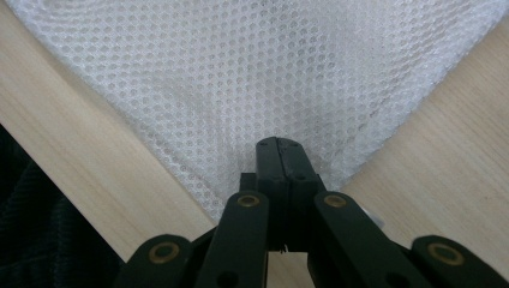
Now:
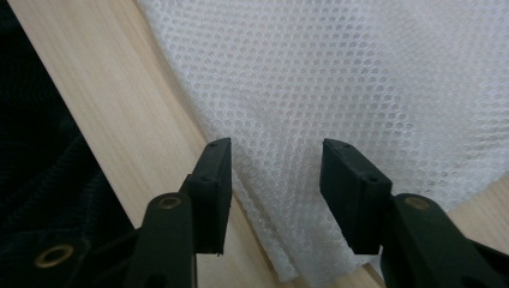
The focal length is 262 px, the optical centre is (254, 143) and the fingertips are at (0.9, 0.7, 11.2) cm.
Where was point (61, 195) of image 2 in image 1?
[28, 222]
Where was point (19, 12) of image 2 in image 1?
out of view
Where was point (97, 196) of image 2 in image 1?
[66, 215]
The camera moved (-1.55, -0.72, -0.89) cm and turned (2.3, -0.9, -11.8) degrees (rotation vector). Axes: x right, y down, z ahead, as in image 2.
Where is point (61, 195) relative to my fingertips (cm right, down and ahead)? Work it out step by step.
In image 1: (28, 222)
Lens distortion: small
With the camera's turn undone = (28, 222) rotated by (-2.3, 0.9, 11.8) degrees = (21, 185)
Shift in x = 21 - 61 = -40 px
Pixels from centre = 21 - 254 = -233 px
Depth = (focal length · move right - pixels from centre · move ahead) / shift = (262 · (-1.55) - (-233) · (-0.89)) / (-40) = (-406.1 - 207.37) / (-40) = -613.47 / (-40) = 15.3 cm
Right of the camera = (x - centre x) · depth / focal length = (61 - 254) · 15.3 / 262 = -11.3 cm
Down from the camera = (y - centre y) · depth / focal length = (195 - 143) · 15.3 / 262 = 3.0 cm
From the fingertips = (right, down, depth) - fingertips = (-11.3, 3.0, 15.3) - (0.9, 0.7, 11.2) = (-12.2, 2.3, 4.1) cm
Would the fingertips close on that exact spot? no
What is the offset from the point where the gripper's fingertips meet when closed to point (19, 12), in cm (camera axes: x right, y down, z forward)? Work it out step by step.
In image 1: out of view, so can't triangulate
Depth by eye ≈ 13.6 cm
Right of the camera = (x - centre x) · depth / focal length = (19 - 254) · 13.6 / 262 = -12.2 cm
Down from the camera = (y - centre y) · depth / focal length = (12 - 143) · 13.6 / 262 = -6.8 cm
From the fingertips = (right, down, depth) - fingertips = (-12.2, -6.8, 13.6) - (0.9, 0.7, 11.2) = (-13.1, -7.5, 2.4) cm
Would the fingertips close on that exact spot? no
